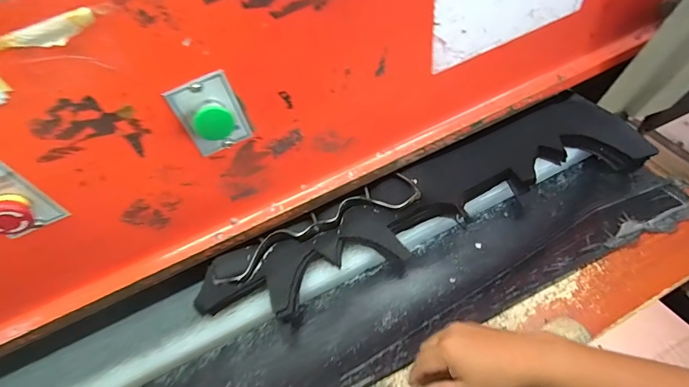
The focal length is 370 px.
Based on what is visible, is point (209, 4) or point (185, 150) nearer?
point (209, 4)

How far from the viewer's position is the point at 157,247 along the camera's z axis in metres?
0.496

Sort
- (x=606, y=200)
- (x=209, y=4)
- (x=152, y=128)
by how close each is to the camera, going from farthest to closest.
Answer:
(x=606, y=200) → (x=152, y=128) → (x=209, y=4)

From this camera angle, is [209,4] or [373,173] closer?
[209,4]

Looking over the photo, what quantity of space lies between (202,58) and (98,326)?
17.11 inches

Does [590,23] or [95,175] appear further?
[590,23]

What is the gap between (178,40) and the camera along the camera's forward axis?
0.329 m

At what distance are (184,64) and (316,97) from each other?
148 millimetres

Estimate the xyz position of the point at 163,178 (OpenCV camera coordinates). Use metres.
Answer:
(-0.205, -0.018, 0.425)

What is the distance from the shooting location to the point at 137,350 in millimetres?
511

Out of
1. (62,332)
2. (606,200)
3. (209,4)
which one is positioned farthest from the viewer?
(606,200)

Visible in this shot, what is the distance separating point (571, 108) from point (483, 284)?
0.336 meters

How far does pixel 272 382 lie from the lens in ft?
1.597

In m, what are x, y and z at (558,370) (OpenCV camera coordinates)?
(0.191, 0.157, 0.333)

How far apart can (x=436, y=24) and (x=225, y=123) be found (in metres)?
0.268

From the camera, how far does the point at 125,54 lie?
0.318 m

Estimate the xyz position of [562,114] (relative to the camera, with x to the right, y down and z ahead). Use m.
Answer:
(0.358, -0.130, 0.614)

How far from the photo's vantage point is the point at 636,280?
1.598 ft

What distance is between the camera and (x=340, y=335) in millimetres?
511

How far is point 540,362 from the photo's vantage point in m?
0.342

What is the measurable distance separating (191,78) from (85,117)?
0.100m

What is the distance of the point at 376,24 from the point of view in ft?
1.323

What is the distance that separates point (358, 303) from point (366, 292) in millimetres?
19
